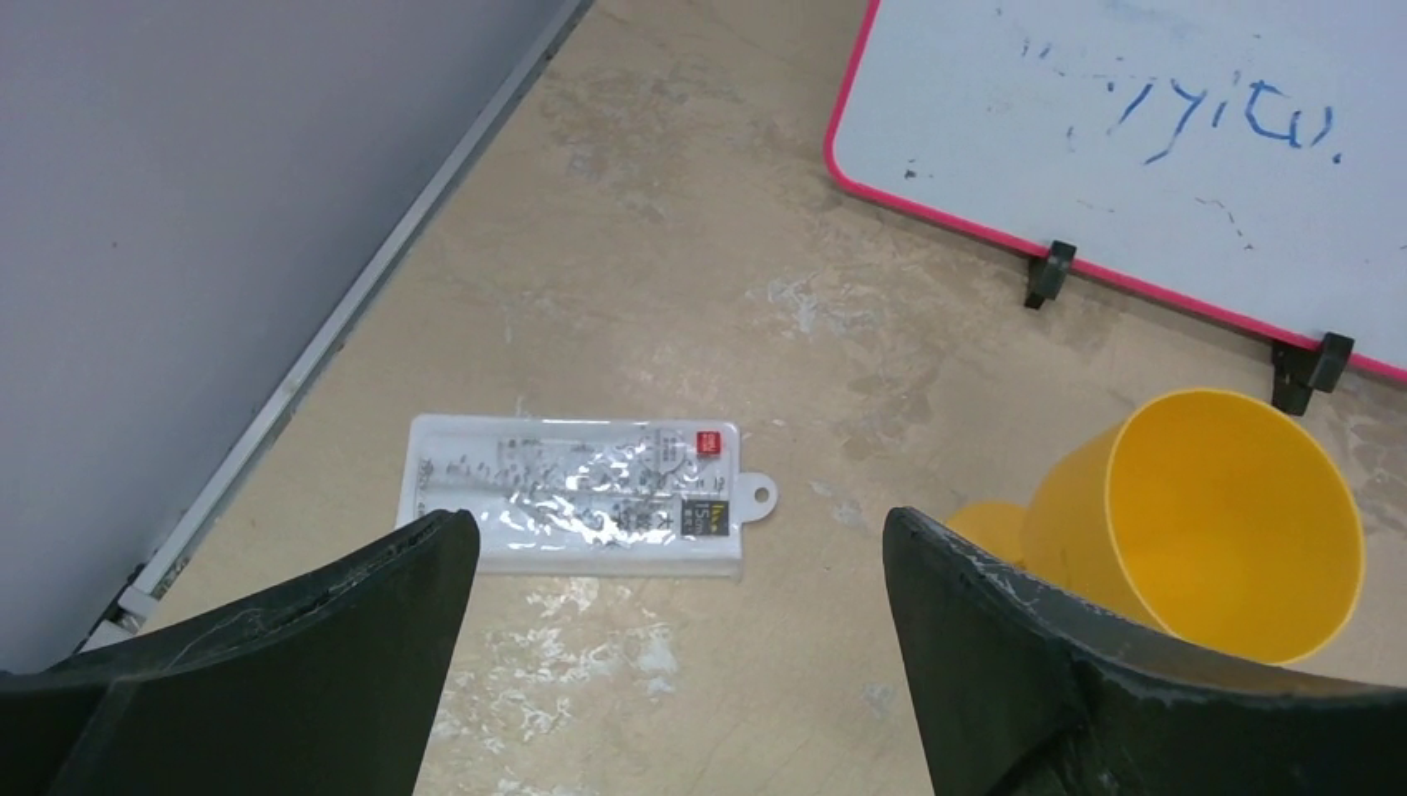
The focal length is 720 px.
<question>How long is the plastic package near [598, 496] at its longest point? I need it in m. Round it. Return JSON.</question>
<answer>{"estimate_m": 0.19}</answer>
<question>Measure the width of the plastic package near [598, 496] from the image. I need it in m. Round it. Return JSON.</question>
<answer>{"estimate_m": 0.08}</answer>
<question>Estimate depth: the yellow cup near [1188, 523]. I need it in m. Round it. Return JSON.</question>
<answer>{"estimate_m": 0.27}</answer>
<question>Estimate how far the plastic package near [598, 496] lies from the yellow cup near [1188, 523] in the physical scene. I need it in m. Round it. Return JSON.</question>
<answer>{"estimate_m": 0.26}</answer>
